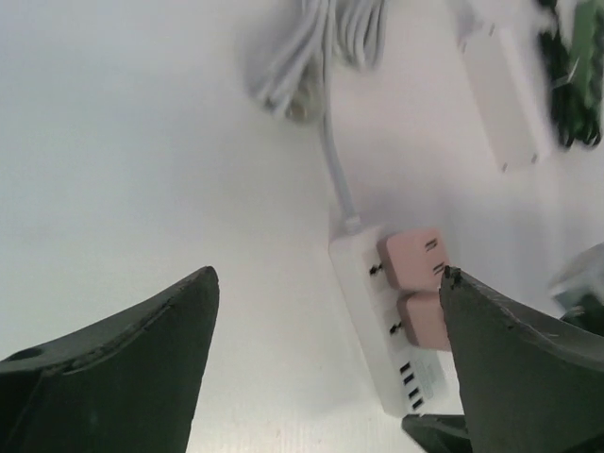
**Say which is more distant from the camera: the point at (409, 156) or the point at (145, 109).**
point at (409, 156)

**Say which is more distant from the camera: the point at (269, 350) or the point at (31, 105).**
point at (269, 350)

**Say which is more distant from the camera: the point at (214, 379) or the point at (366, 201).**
point at (366, 201)

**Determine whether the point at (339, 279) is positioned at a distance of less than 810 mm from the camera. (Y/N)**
Y.

